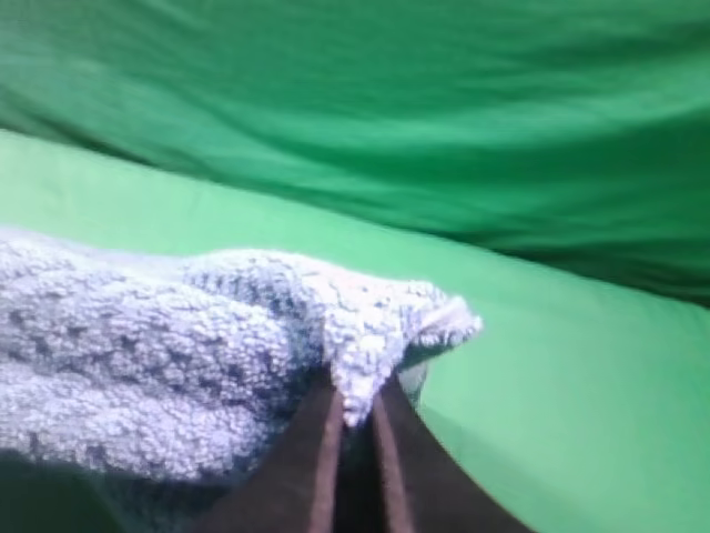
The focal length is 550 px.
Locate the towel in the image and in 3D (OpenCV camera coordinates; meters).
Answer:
(166, 344), at (-0.040, 0.020, 0.116)

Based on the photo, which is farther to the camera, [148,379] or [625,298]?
[625,298]

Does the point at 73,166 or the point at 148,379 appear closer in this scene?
the point at 148,379

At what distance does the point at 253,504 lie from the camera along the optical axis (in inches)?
2.75

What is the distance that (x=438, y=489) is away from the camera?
0.074 m

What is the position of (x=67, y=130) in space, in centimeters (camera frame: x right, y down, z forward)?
(-25.6, -10.9, 49.1)

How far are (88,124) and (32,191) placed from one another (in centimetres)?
7.4

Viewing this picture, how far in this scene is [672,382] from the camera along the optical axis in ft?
1.369

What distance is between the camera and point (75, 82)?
1.444 ft

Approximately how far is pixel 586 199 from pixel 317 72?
213 mm

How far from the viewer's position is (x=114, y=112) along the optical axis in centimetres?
46.2

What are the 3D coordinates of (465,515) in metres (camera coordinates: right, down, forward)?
(0.014, 0.032, 0.068)

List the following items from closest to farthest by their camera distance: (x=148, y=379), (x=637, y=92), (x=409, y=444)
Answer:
1. (x=409, y=444)
2. (x=148, y=379)
3. (x=637, y=92)

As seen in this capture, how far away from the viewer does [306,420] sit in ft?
0.305

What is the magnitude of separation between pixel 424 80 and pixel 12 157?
36.3 centimetres

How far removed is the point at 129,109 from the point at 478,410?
0.364 meters

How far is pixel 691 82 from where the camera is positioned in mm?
300

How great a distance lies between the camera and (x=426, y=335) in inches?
4.81
